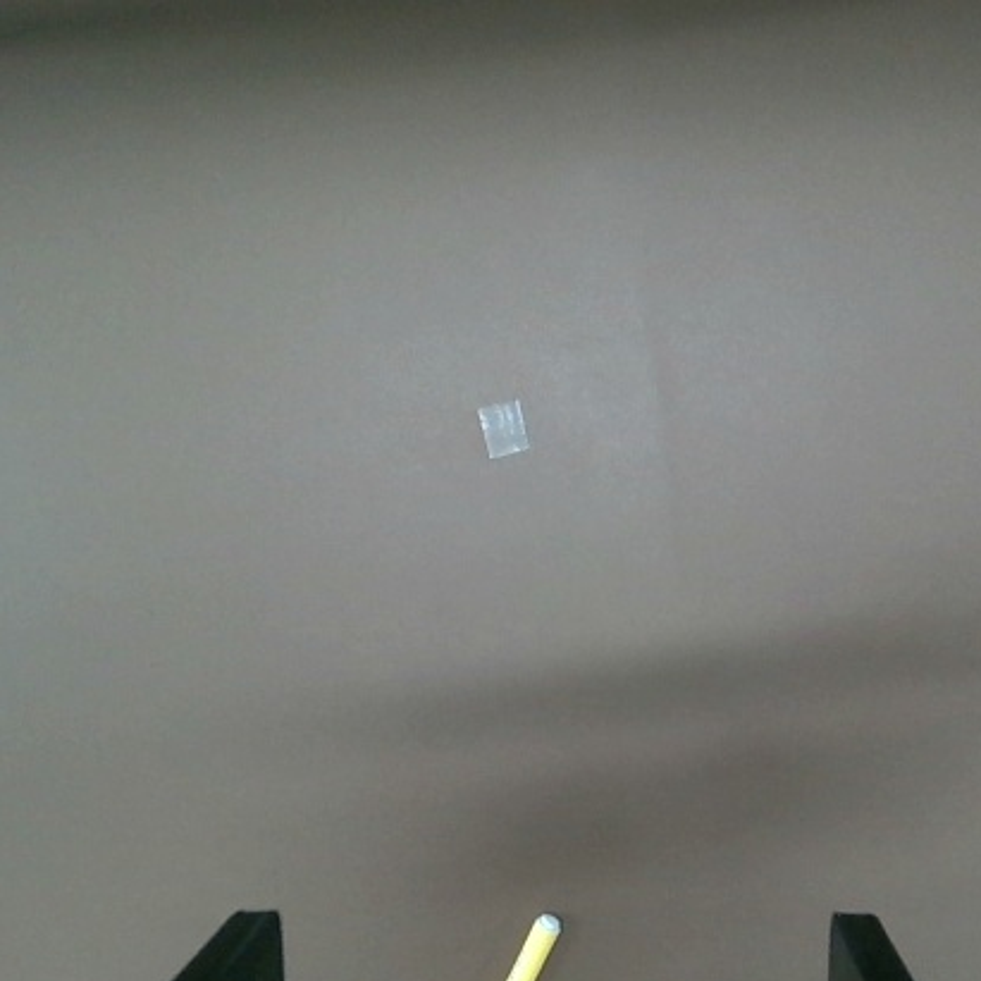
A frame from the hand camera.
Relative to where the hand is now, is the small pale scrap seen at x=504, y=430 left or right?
left

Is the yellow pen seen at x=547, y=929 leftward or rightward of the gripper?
left

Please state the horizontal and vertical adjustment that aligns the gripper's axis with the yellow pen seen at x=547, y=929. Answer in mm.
32 millimetres to the left; 182 millimetres down

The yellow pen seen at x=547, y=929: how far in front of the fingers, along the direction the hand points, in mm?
380 millimetres

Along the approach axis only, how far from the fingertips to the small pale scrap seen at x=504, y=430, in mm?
386 millimetres

